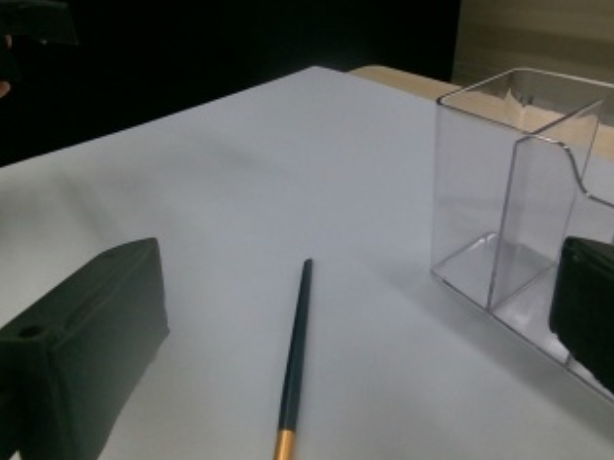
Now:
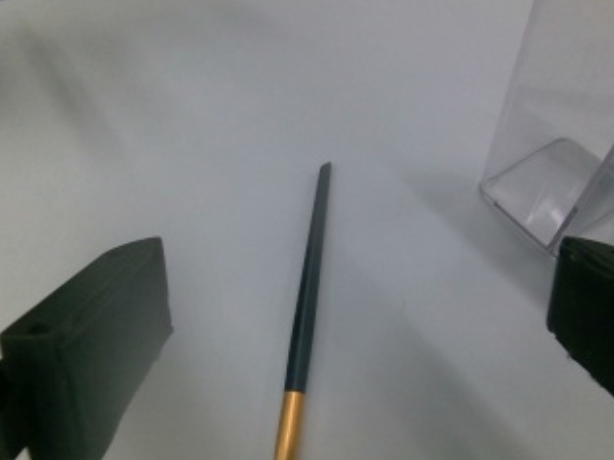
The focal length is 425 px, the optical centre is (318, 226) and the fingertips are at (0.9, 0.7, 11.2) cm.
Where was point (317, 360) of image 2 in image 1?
[305, 409]
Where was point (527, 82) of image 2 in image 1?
[447, 193]
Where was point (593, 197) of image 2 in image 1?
[506, 265]
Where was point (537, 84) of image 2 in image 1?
[456, 194]
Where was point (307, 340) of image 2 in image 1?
[296, 386]
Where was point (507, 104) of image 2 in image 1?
[435, 207]
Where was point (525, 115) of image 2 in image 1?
[454, 215]
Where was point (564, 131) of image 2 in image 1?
[490, 226]
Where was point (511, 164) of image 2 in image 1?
[454, 251]
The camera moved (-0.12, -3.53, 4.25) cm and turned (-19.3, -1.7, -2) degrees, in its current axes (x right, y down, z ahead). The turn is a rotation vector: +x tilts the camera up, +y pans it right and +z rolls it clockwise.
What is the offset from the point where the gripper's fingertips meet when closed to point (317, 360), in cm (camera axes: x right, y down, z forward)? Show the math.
Match in image 1: (305, 409)
Lens distortion: small
With the camera's turn undone = (305, 409) rotated by (19.3, 1.7, 2) degrees = (315, 255)
Shift in y = 255 − 360 = -105 px
Pixels from centre = 255 − 226 = 29 px
Depth = (focal length × move down − pixels from centre × move ahead) ÷ shift = (425 × (-3.53) − 29 × 4.25) ÷ (-105) = (-1500.25 − 123.25) ÷ (-105) = -1623.5 ÷ (-105) = 15.5 cm
Right of the camera = (x − centre x) × depth ÷ focal length = (317 − 318) × 15.5 ÷ 425 = 0.0 cm
Down from the camera = (y − centre y) × depth ÷ focal length = (360 − 226) × 15.5 ÷ 425 = 4.9 cm
Offset = (right, down, depth) − fingertips = (0.0, 4.9, 15.5) − (0.9, 0.7, 11.2) = (-0.9, 4.2, 4.3) cm
Between the fingers? no
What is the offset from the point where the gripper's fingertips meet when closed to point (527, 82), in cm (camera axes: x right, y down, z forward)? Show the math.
Match in image 1: (447, 193)
Lens distortion: small
With the camera's turn undone = (447, 193) rotated by (19.3, 1.7, 2) degrees = (477, 43)
Shift in x = 477 − 527 = -50 px
Pixels from centre = 477 − 318 = 159 px
Depth = (focal length × move right − pixels from centre × move ahead) ÷ shift = (425 × (-0.12) − 159 × 4.25) ÷ (-50) = (-51 − 675.75) ÷ (-50) = -726.75 ÷ (-50) = 14.5 cm
Right of the camera = (x − centre x) × depth ÷ focal length = (527 − 318) × 14.5 ÷ 425 = 7.1 cm
Down from the camera = (y − centre y) × depth ÷ focal length = (82 − 226) × 14.5 ÷ 425 = -4.9 cm
Offset = (right, down, depth) − fingertips = (7.1, -4.9, 14.5) − (0.9, 0.7, 11.2) = (6.2, -5.6, 3.3) cm
Between the fingers? no
